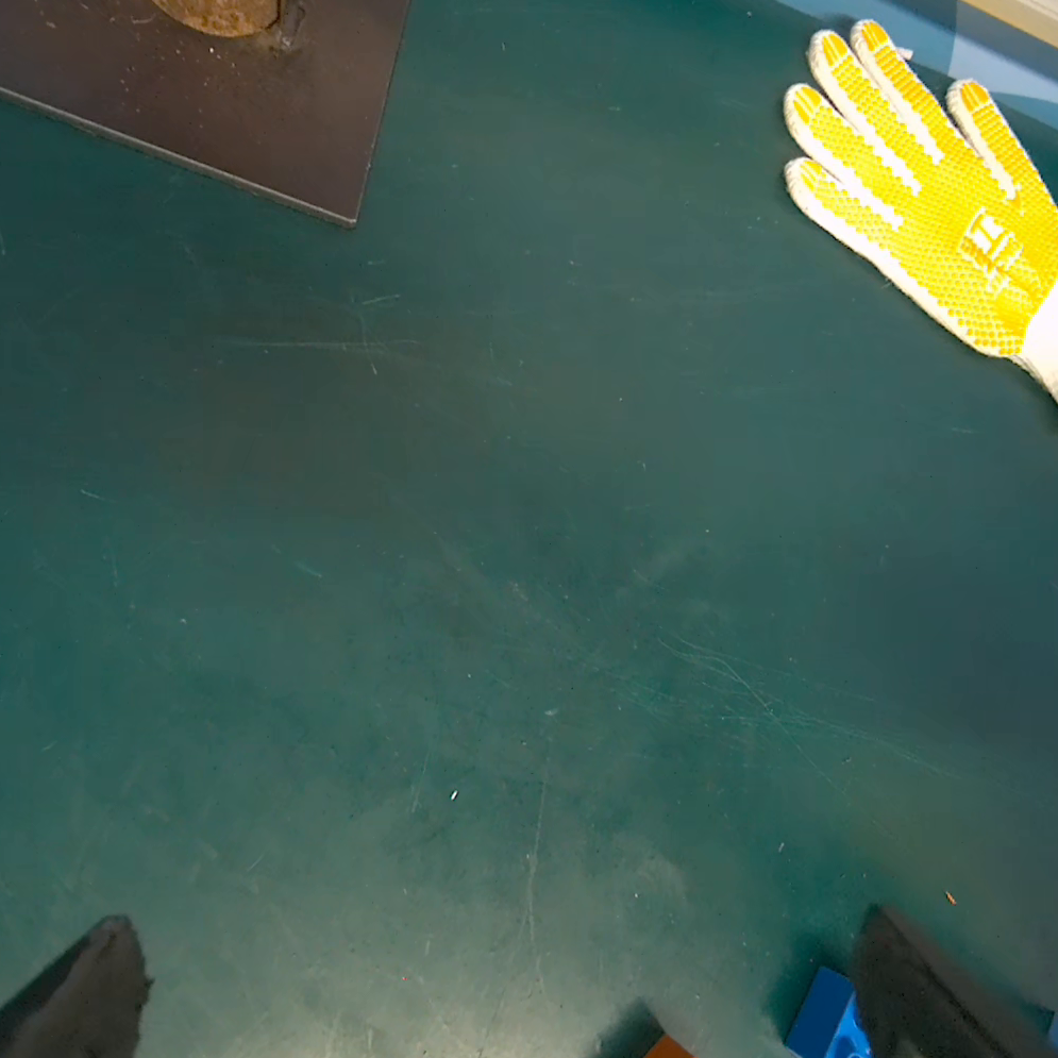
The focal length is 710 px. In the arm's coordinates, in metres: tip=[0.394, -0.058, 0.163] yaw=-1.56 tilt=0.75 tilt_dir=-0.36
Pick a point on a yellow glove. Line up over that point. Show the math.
Yellow glove: at (945, 208)
Spot straight below the gripper: (350, 765)
Offset right in the image ≈ 0.286 m
Offset up in the image ≈ 0.241 m
Image right, in the arm's axes = (cos(yaw), sin(yaw)) = (cos(-1.56), sin(-1.56)) = (0.011, -1.000)
Image up, in the arm's axes = (-sin(yaw), cos(yaw)) = (1.000, 0.011)
Move = offset right × image right + offset up × image up = 0.286 × (0.011, -1.000) + 0.241 × (1.000, 0.011) = (0.244, -0.283) m
New position = tip + move = (0.394, -0.058) + (0.244, -0.283) = (0.638, -0.341) m
Length of the move = √(0.244² + (-0.283)²) = 0.374 m
Lined up before the move (within 0.02 m)? 0.374 ≥ 0.02, so no
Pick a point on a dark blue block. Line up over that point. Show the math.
Dark blue block: at (824, 1037)
Spot straight below the gripper: (350, 765)
Offset right in the image ≈ 0.169 m
Offset up in the image ≈ -0.092 m
Image right, in the arm's axes = (cos(yaw), sin(yaw)) = (cos(-1.56), sin(-1.56)) = (0.011, -1.000)
Image up, in the arm's axes = (-sin(yaw), cos(yaw)) = (1.000, 0.011)
Move = offset right × image right + offset up × image up = 0.169 × (0.011, -1.000) + (-0.092) × (1.000, 0.011) = (-0.090, -0.170) m
New position = tip + move = (0.394, -0.058) + (-0.090, -0.170) = (0.304, -0.228) m
Length of the move = √((-0.090)² + (-0.170)²) = 0.192 m
Lined up before the move (within 0.02 m)? 0.192 ≥ 0.02, so no
